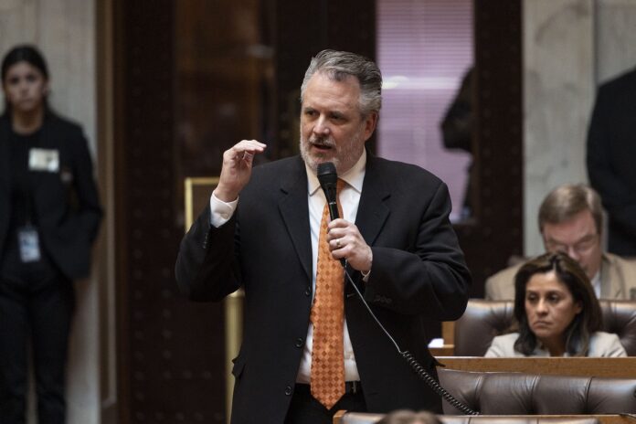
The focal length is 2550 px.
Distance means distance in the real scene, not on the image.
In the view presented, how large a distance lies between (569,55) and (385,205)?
7984 millimetres

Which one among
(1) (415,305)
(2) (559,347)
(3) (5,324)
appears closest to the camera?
(1) (415,305)

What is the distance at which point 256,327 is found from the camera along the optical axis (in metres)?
7.23

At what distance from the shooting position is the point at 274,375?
7.09 metres

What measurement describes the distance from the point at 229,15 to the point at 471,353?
4725 millimetres

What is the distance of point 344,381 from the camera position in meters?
7.06

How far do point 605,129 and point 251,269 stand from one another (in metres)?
7.62

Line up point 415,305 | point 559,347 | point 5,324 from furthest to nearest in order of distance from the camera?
point 5,324, point 559,347, point 415,305

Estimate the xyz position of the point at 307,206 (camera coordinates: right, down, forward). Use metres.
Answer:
(-0.03, -0.01, 7.39)

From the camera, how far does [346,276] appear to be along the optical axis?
278 inches

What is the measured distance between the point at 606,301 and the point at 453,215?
169 inches

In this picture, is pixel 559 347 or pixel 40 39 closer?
pixel 559 347

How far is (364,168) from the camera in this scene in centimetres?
757

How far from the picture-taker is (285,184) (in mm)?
7492

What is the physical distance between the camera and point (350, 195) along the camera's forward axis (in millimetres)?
7484

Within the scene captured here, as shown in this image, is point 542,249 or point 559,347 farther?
point 542,249

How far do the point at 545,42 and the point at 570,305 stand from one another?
4.12 meters

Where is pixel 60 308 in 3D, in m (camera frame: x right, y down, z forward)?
(-1.49, 0.56, 14.75)

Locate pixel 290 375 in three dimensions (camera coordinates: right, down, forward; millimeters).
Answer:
(-77, 451, 7047)

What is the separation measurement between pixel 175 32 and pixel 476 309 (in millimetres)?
4778

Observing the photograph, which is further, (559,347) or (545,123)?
(545,123)

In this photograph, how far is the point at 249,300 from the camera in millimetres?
7301

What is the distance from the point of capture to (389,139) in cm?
1591
